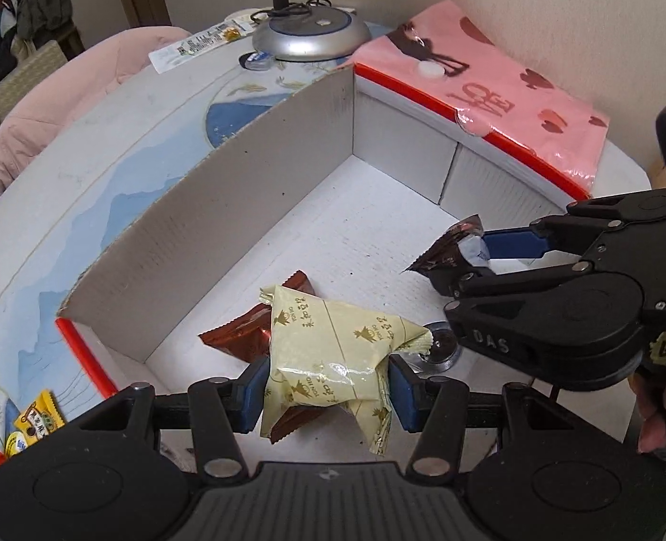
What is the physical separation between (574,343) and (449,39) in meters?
0.524

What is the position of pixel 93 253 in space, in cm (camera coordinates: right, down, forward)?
(-24.2, -1.9, 30.3)

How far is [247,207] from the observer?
26.0 centimetres

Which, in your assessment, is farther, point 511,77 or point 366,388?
point 511,77

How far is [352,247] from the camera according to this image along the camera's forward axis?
0.971 ft

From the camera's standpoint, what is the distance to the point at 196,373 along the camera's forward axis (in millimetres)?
249

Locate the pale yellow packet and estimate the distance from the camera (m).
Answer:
(332,356), 0.127 m

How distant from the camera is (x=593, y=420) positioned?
0.738 ft

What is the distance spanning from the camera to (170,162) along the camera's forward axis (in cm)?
35.4

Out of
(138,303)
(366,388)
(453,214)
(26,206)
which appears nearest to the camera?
(366,388)

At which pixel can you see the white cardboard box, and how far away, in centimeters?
(246, 208), 26.1 centimeters

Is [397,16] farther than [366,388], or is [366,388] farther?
[397,16]

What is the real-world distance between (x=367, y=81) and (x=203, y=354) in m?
0.249

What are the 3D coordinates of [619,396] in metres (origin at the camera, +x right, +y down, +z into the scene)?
(0.261, 0.112, 0.230)

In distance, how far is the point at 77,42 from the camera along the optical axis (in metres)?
1.186

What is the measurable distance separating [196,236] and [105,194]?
206 mm

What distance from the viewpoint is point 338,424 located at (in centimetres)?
23.2

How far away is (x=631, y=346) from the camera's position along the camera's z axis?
7.7cm

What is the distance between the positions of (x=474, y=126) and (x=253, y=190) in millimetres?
166
